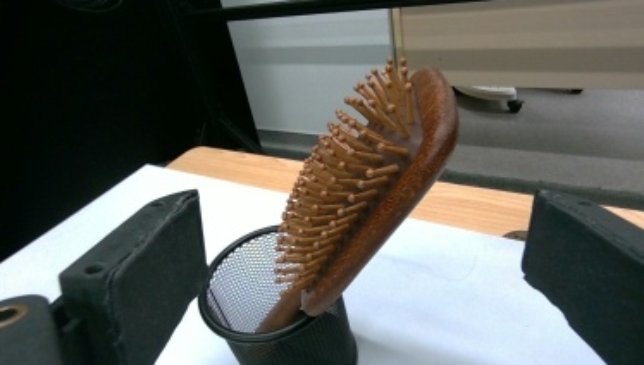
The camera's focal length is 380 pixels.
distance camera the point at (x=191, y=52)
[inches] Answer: 56.1 inches.
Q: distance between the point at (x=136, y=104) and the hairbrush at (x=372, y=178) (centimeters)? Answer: 150.5 centimeters.
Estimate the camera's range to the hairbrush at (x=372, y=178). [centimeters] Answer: 14.2 centimeters.
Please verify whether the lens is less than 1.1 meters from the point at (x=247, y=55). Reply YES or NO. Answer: NO.
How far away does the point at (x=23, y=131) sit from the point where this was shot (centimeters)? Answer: 116.8 centimeters.
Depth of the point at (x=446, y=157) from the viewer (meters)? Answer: 0.128 meters.
